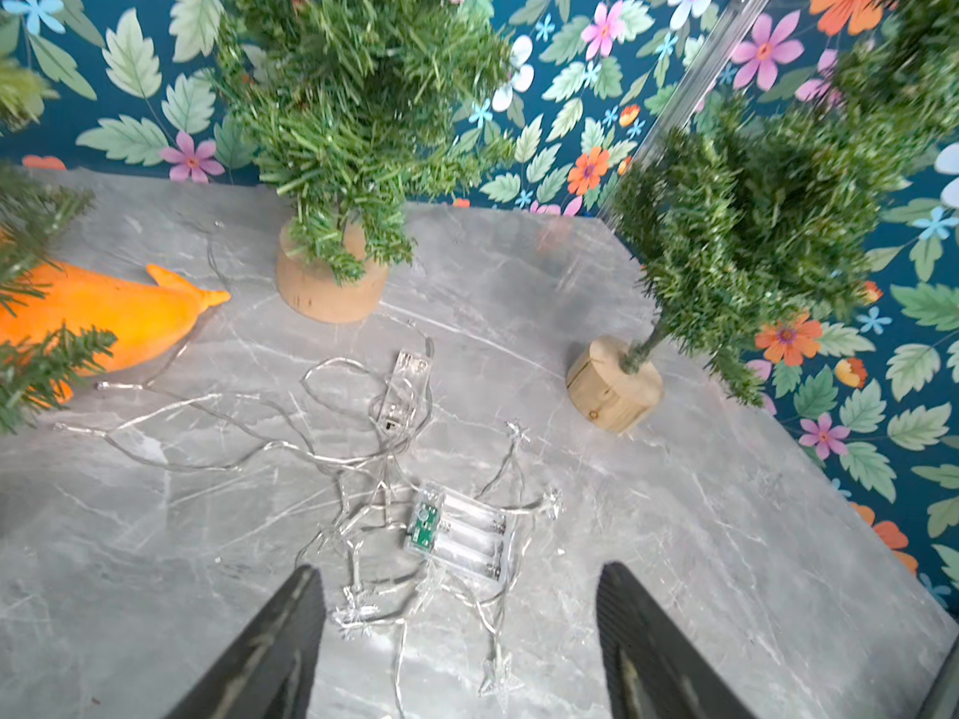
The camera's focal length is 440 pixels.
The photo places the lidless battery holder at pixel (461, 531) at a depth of 0.348 m.
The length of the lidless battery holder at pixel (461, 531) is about 0.085 m.
